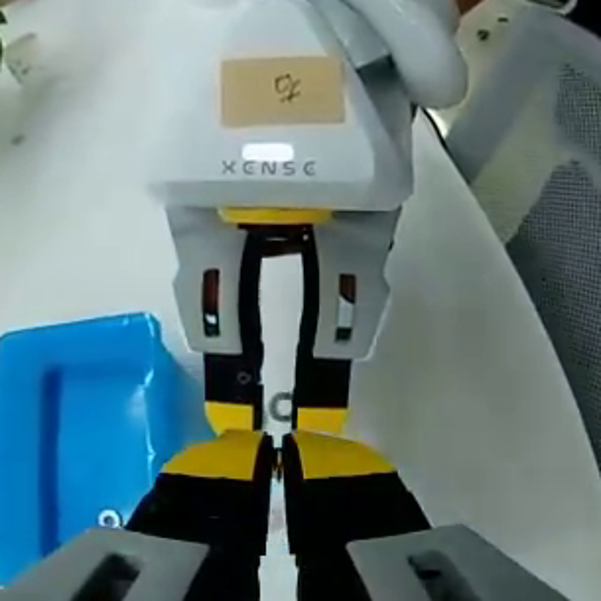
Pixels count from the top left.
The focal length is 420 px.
Along its longest axis, the tan sticker measures 2.4 cm.
distance from the blue container at (93, 404) to the tan sticker at (298, 89) is roughly 25.4 cm
